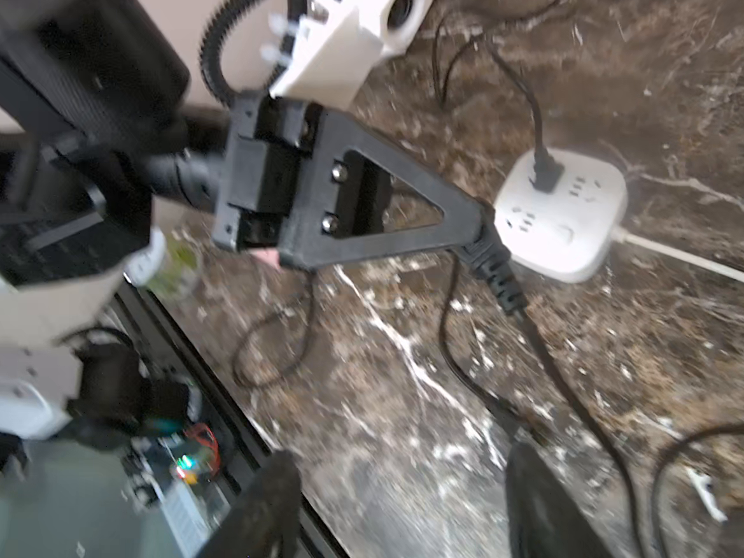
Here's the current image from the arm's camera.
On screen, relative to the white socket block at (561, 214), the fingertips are lower.
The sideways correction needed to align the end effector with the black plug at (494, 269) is 0.037 meters to the right.
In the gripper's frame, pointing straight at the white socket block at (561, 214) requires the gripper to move down.
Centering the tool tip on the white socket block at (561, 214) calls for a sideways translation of 0.129 meters to the right.
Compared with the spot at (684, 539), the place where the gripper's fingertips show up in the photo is higher.
